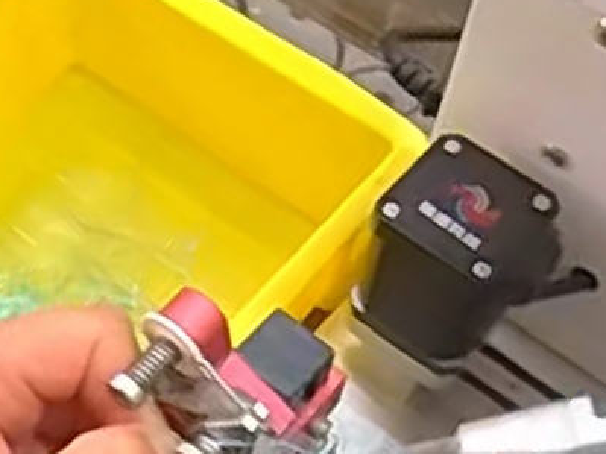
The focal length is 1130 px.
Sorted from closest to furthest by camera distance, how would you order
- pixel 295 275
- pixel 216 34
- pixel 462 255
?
1. pixel 462 255
2. pixel 295 275
3. pixel 216 34

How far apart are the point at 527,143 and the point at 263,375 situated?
12.1 centimetres

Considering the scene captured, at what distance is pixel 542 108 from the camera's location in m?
0.344

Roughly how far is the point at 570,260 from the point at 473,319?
0.174 feet

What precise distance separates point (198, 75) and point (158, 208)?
6.5cm

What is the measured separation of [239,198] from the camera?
1.659ft

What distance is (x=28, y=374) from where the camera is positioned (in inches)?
10.25

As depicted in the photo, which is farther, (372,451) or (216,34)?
(216,34)

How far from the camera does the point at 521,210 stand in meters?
0.341

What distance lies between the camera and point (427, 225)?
33.5 cm

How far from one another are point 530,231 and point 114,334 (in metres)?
0.132

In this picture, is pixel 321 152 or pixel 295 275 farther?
pixel 321 152

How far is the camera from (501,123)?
354 mm

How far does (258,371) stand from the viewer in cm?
28.4

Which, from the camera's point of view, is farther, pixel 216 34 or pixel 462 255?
pixel 216 34

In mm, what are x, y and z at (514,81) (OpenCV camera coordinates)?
(61, -43, 343)

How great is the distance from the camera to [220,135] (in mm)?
498

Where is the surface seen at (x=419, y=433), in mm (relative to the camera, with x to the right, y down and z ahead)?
(39, 71, 394)

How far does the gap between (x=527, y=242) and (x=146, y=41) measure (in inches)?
8.35

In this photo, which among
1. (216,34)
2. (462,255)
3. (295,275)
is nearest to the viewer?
(462,255)

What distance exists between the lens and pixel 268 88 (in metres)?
0.491

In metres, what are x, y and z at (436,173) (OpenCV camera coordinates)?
(0.039, -0.016, 0.345)

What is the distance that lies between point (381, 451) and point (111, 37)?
211mm
